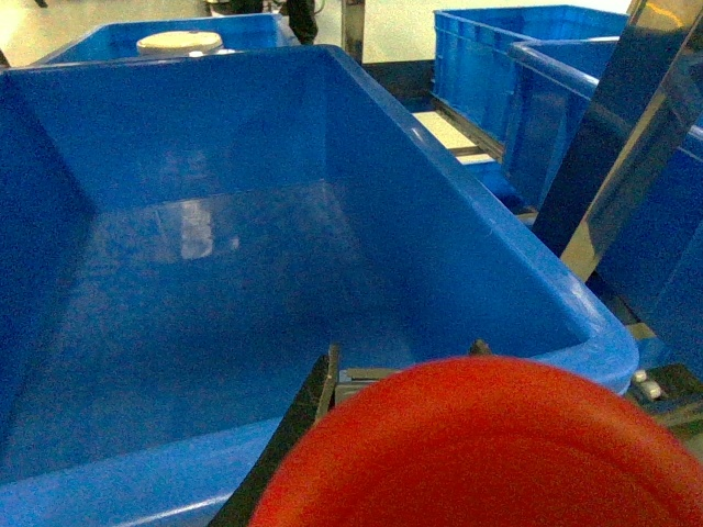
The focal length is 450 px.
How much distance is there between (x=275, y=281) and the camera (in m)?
0.449

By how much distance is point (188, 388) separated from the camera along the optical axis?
0.353 metres

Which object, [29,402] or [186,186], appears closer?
[29,402]

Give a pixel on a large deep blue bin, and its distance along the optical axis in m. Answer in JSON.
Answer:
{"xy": [599, 342], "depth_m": 0.163}

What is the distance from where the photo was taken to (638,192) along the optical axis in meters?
0.255

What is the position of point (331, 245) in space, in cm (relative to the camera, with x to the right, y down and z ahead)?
(-3.3, -3.1, 49.0)

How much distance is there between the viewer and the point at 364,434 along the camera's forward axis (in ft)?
0.197

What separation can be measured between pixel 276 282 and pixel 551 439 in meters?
0.403

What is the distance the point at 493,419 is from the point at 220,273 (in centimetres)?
42.8

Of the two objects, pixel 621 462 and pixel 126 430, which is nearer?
pixel 621 462

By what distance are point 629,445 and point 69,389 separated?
15.85 inches

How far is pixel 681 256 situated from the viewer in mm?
348

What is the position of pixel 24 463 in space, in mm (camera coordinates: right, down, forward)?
(-232, 131, 306)

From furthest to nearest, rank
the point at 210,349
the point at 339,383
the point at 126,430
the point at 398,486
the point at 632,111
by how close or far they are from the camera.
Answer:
the point at 210,349, the point at 126,430, the point at 632,111, the point at 339,383, the point at 398,486

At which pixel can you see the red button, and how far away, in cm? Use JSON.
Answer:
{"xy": [472, 450], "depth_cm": 6.0}

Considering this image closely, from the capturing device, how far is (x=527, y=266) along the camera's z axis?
19.9cm

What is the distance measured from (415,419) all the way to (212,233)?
48.7 cm

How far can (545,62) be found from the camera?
470mm

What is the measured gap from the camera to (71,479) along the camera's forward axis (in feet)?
0.404
